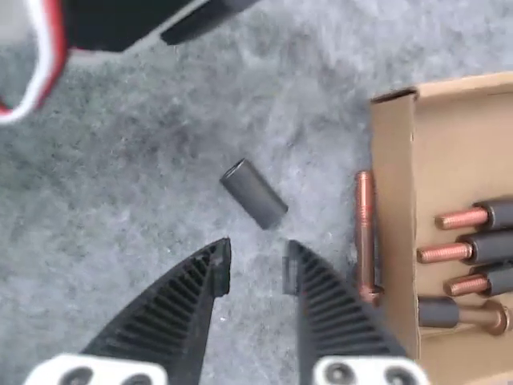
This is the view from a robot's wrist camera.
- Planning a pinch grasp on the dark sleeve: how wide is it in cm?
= 1.8
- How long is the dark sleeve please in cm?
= 3.9
